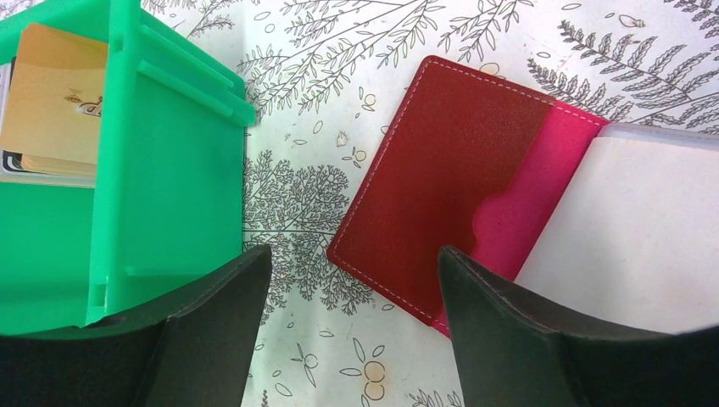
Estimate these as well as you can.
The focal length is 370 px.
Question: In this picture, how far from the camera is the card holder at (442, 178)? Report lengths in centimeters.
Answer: 15.7 cm

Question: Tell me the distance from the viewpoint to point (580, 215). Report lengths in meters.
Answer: 0.128 m

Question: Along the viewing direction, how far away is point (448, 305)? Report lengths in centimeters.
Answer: 13.8 cm

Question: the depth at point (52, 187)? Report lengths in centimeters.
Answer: 19.8 cm

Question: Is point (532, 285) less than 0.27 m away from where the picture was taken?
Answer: Yes

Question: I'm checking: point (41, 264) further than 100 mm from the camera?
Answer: Yes

